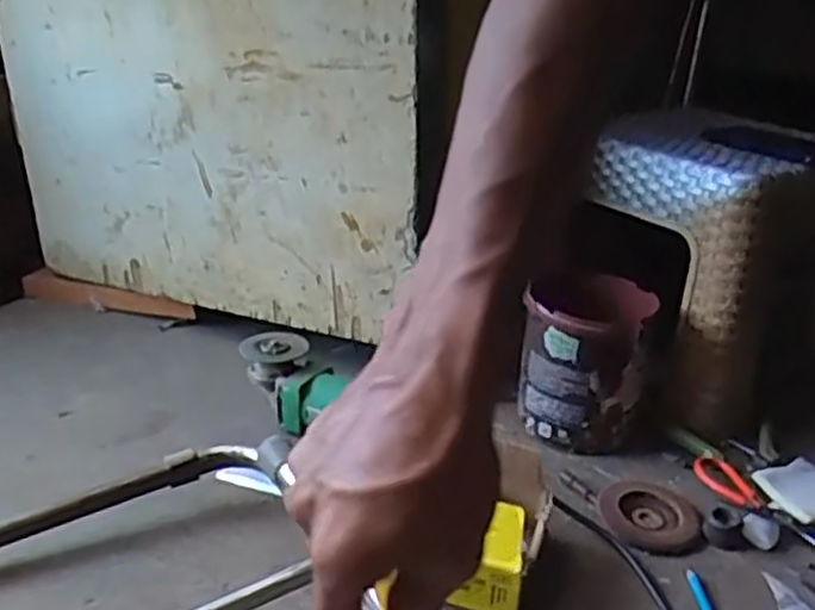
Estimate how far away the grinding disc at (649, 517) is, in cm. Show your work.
Edges: (598, 498), (700, 535)
True span ≈ 10.2 cm
Span in pixels = √((700 − 598)² + (535 − 498)²) = 109 px
Focal length ≈ 810 px
Depth = focal length × true span ÷ span in pixels = 810 × 10.2 ÷ 109 = 75.8 cm
